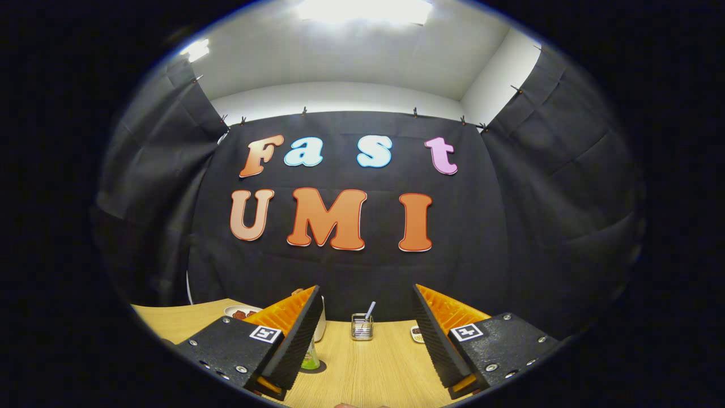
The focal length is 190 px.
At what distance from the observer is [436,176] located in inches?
32.88

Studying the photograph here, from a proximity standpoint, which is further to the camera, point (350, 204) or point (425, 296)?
point (350, 204)

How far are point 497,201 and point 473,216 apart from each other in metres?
0.190

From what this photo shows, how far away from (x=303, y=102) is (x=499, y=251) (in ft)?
6.525

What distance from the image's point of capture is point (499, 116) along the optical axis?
837mm

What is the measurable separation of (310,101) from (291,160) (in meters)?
1.058

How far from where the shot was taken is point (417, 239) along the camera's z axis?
2.393 feet

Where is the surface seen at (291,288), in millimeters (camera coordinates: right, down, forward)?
(-315, 366, 666)

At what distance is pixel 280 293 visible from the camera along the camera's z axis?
2.162 feet

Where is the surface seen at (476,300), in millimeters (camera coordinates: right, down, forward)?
(486, 459, 636)

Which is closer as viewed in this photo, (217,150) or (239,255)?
(239,255)

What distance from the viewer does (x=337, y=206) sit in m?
0.765

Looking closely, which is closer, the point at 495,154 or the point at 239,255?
the point at 239,255

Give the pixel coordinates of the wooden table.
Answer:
(362, 368)

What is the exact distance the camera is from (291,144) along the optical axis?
922 millimetres

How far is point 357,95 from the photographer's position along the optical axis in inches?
58.13

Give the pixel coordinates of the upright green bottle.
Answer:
(310, 358)

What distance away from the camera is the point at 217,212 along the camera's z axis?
78.7 centimetres

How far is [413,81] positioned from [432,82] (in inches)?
8.61
